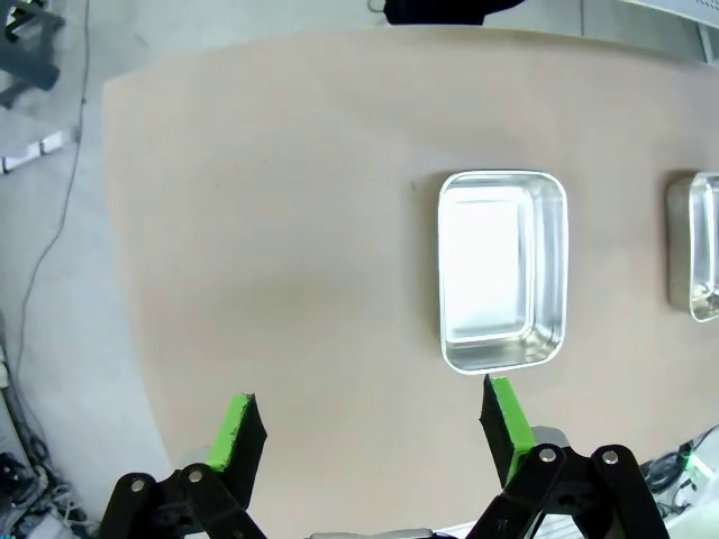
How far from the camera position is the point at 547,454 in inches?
3.59

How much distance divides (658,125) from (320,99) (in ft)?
1.375

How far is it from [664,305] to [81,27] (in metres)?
1.889

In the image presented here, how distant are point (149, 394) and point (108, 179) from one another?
24.1cm

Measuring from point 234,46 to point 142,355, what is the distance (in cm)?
34.0

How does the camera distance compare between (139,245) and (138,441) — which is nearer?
(139,245)

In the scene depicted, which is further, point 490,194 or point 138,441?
point 138,441

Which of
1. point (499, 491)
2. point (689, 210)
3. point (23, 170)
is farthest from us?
point (23, 170)

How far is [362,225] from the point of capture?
0.392 m

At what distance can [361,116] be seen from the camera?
375mm

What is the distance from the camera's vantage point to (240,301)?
39.6 centimetres

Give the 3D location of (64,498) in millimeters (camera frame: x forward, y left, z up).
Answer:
(1260, 1306, -982)

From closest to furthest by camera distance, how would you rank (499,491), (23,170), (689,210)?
(689,210)
(499,491)
(23,170)

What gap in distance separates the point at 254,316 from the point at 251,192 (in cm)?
12.2

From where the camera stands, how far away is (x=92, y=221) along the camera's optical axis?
1.199 m

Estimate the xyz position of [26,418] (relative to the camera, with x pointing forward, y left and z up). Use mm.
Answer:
(1275, 1466, -626)

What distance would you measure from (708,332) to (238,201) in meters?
0.663

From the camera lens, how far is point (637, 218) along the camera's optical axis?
0.411 metres

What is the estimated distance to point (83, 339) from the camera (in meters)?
1.250

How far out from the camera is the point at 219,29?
1.147 m

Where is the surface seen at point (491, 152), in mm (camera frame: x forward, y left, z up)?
(389, -134, 126)

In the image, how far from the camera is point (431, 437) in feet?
1.425

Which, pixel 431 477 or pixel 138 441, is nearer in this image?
pixel 431 477
